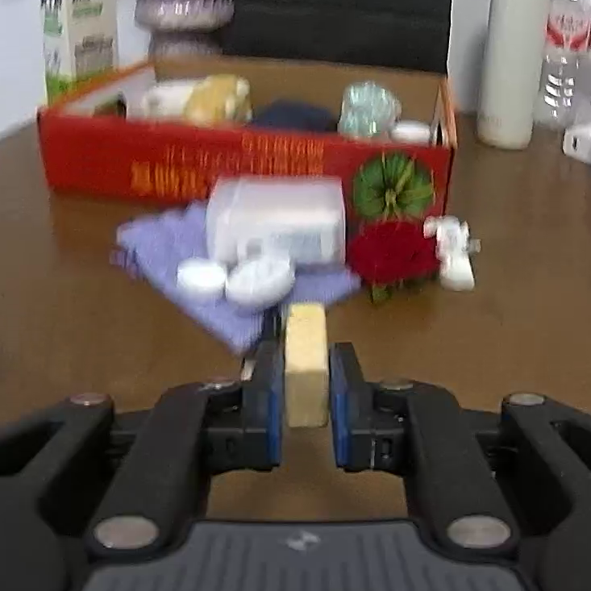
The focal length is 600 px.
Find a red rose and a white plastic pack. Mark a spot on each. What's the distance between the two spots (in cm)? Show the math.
Red rose: at (393, 251), depth ≈ 35.7 cm
White plastic pack: at (276, 226), depth ≈ 35.5 cm
Offset across the image ≈ 7.1 cm
Depth offset = 35.7 - 35.5 = 0.2 cm
Total distance = sqrt(offset across the image^2 + depth offset^2) = sqrt(7.1^2 + 0.2^2) = 7.1 cm
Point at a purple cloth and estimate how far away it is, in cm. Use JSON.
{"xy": [175, 255], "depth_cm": 37.9}
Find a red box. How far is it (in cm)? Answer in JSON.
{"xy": [247, 162], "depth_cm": 42.7}
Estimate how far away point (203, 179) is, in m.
0.443
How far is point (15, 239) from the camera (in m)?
0.407
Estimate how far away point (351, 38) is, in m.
0.662
